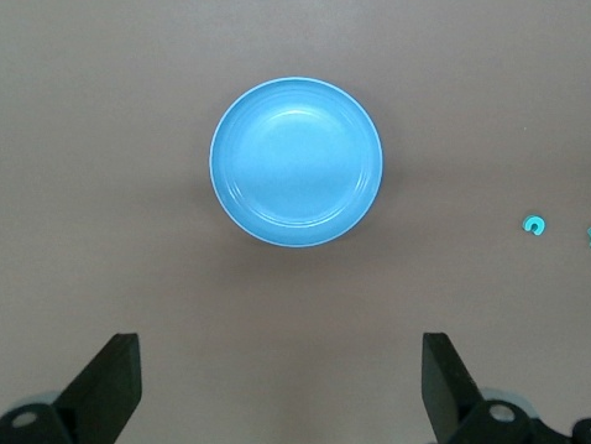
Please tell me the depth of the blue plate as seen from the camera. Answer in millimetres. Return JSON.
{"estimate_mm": 564}
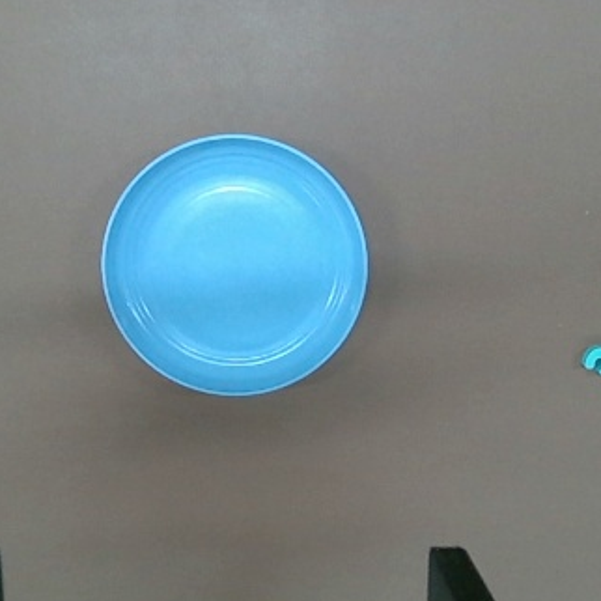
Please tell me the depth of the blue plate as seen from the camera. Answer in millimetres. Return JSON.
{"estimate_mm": 556}
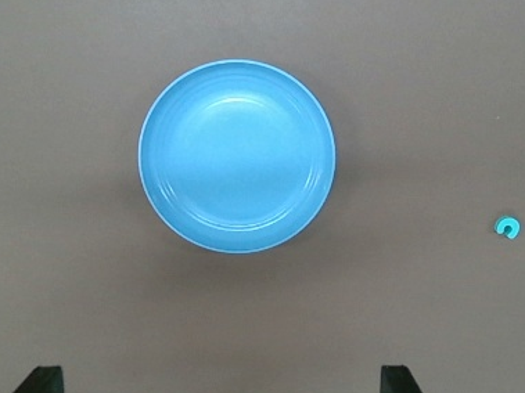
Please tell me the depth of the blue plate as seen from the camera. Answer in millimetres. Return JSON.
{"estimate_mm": 551}
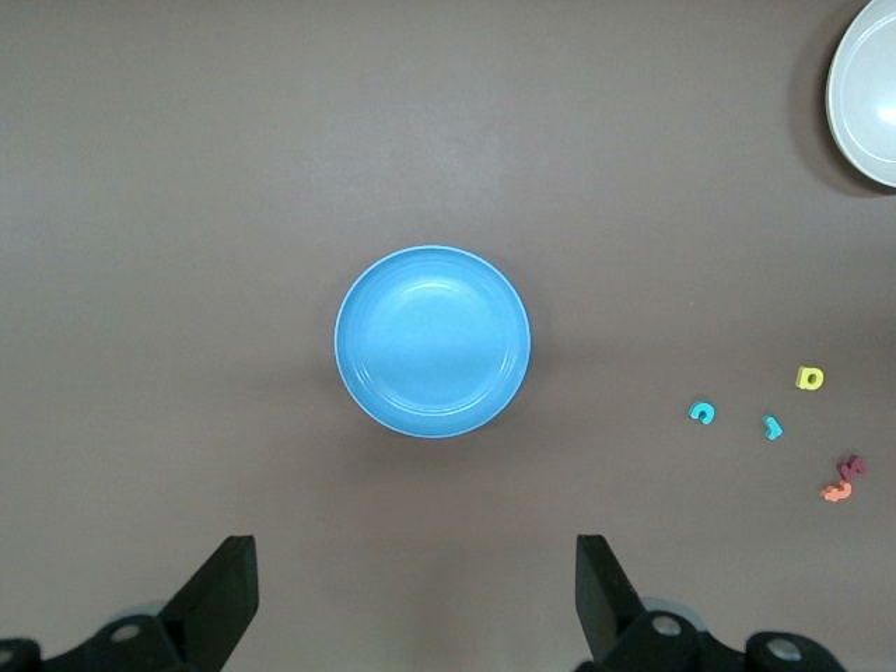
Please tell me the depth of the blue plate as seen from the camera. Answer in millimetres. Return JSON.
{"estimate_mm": 566}
